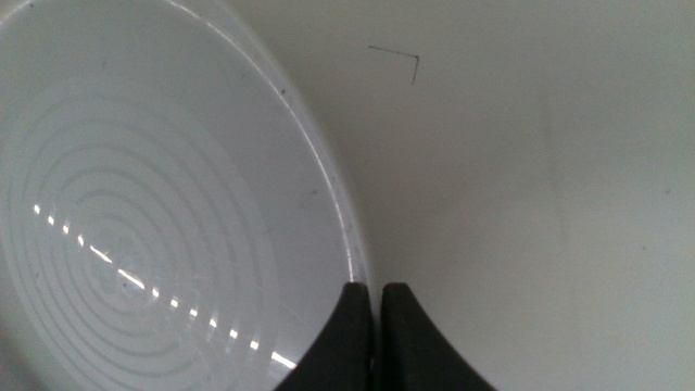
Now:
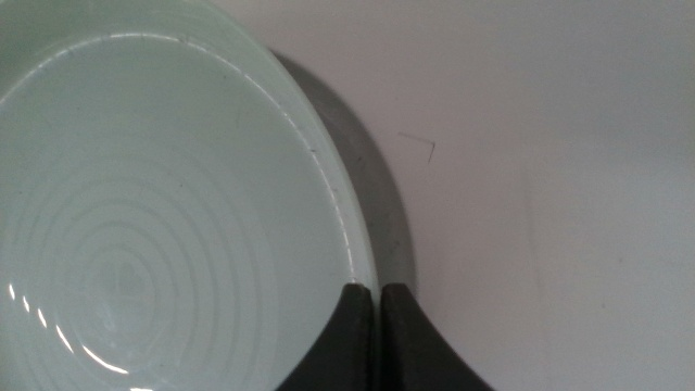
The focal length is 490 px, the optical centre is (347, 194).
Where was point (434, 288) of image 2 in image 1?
[428, 235]
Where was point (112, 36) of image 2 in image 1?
out of view
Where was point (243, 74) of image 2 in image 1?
out of view
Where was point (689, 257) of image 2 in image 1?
out of view
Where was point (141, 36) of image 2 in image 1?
out of view
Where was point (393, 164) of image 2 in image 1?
[362, 90]
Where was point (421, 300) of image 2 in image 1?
[414, 252]
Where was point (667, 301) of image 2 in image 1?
out of view
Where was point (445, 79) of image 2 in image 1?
out of view
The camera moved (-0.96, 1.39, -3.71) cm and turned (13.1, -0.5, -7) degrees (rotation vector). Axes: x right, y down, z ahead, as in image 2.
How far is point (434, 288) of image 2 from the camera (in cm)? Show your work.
Same point in image 1: (428, 235)
Lens distortion: small
Corrected for the turn = (428, 235) rotated by (-13.1, 0.5, 7) degrees = (424, 363)
Parallax in y = 363 - 288 = 75 px
Pixels from centre = 363 - 194 = 169 px
Depth = (focal length × move down - pixels from centre × move ahead) / parallax = (490 × 1.39 - 169 × (-3.71)) / 75 = (681.1 - (-626.99)) / 75 = 1308.09 / 75 = 17.4 cm
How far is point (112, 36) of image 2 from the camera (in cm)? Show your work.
Same point in image 1: out of view, so can't triangulate
Depth by eye ≈ 17.8 cm
